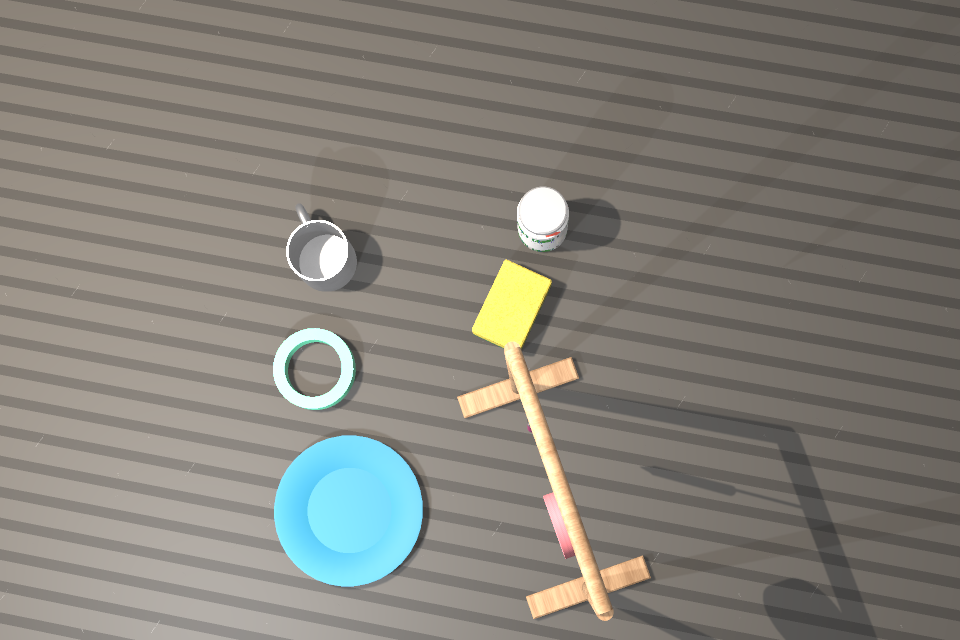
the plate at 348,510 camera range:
1.70m
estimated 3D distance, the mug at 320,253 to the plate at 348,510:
0.35m
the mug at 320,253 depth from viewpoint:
1.75m
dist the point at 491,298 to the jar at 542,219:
0.13m
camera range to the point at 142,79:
1.80m
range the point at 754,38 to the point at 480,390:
0.61m
